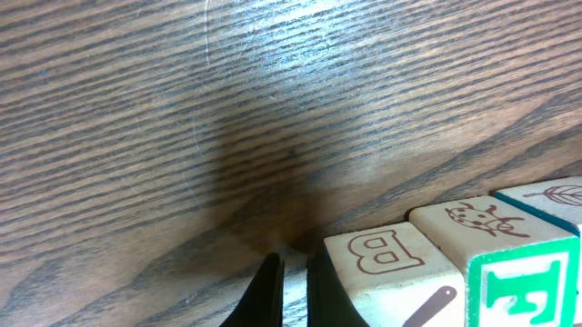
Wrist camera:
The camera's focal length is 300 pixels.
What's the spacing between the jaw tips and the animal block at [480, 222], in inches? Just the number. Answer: 2.3
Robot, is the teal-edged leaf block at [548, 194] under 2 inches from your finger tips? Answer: No.
